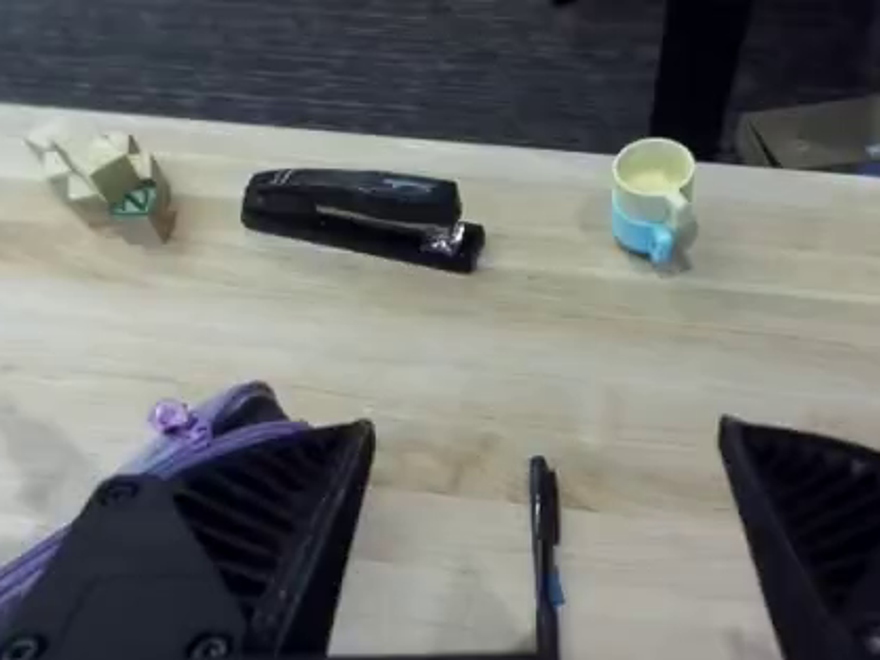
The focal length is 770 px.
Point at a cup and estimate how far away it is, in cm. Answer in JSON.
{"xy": [655, 199], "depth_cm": 51.5}
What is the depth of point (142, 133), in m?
0.649
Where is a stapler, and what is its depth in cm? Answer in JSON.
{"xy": [364, 218], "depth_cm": 55.8}
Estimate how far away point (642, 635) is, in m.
0.424
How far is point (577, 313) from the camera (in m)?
0.545
